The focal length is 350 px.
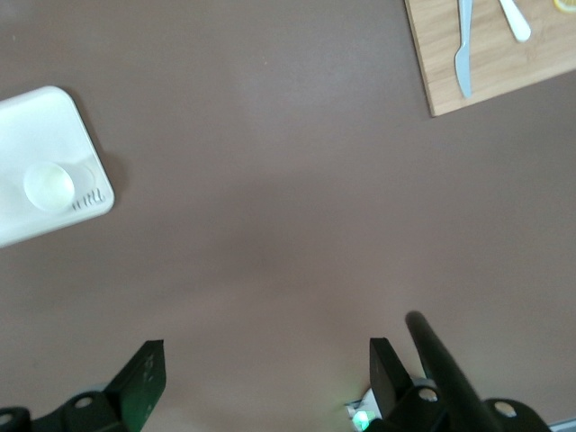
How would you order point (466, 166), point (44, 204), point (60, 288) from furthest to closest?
point (60, 288) > point (466, 166) > point (44, 204)

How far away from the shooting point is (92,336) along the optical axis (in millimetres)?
690

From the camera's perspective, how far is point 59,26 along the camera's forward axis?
0.550 m

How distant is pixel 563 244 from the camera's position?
0.649 m

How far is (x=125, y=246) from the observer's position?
0.643 m

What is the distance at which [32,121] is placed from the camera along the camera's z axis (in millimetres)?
581

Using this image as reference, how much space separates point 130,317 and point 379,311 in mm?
490

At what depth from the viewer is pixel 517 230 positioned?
2.106 ft

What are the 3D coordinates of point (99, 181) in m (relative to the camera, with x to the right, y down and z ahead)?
(-0.334, -0.063, 0.606)

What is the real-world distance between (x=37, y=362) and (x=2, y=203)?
333 mm

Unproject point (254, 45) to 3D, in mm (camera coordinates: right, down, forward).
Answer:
(-58, -278, 560)

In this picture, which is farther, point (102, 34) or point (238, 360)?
point (238, 360)

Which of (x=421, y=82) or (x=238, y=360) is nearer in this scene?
(x=421, y=82)

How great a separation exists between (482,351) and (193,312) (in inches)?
23.29

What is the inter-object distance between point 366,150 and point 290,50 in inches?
8.18

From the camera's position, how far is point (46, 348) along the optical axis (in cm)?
69.7

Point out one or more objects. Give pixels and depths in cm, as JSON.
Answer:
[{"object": "tray", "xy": [36, 117], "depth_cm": 58.0}, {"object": "cup", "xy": [49, 184], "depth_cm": 54.5}]

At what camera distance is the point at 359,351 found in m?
0.704
